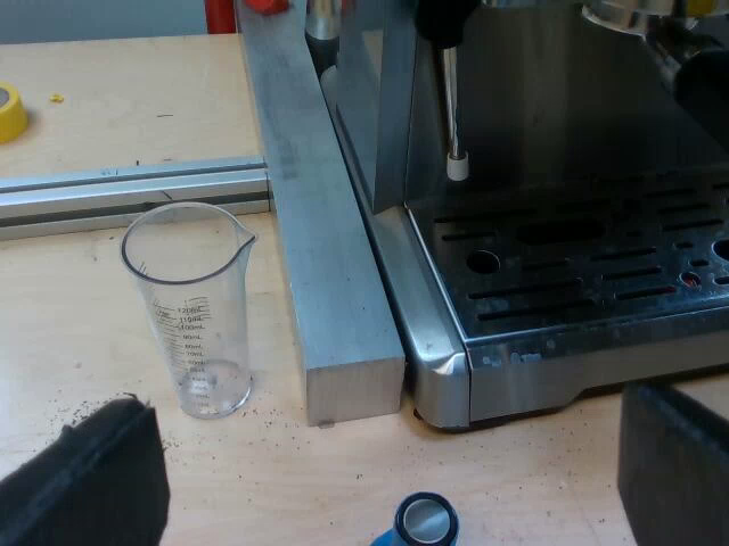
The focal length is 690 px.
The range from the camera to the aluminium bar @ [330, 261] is 394 mm.
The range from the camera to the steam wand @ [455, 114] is 377 mm.
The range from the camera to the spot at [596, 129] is 418 mm.
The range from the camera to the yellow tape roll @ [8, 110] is 520 mm.
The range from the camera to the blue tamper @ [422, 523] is 266 mm.
